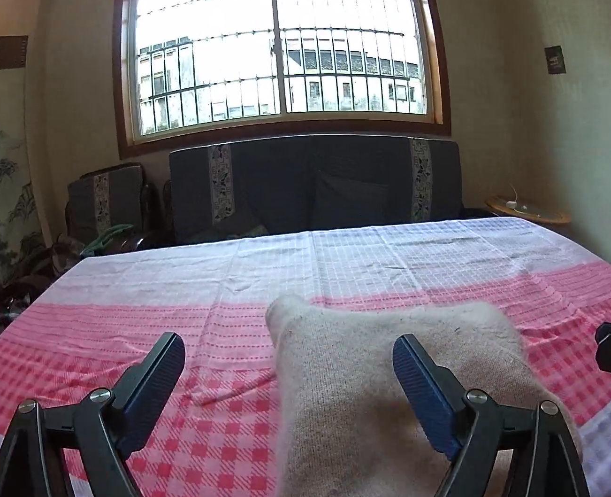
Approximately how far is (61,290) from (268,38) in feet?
5.656

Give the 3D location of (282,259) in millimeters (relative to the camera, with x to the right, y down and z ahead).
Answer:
(-42, 19, 518)

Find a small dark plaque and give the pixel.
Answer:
(553,59)

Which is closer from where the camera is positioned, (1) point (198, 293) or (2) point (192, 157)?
(1) point (198, 293)

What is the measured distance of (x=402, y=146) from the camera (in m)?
1.317

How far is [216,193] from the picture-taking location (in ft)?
4.397

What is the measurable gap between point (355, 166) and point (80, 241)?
1.537m

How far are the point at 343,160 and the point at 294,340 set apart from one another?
121.6 centimetres

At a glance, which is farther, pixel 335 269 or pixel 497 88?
pixel 497 88

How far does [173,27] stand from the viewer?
1312 millimetres

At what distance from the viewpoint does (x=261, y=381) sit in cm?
25.2

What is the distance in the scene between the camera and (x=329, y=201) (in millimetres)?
1280

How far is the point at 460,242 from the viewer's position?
55.4 centimetres

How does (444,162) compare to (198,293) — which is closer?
(198,293)

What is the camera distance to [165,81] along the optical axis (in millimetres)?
1452

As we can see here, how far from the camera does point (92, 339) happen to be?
0.974ft

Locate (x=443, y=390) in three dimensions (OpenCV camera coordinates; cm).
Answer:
(4.4, 4.4, 7.6)

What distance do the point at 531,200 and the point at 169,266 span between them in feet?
6.017
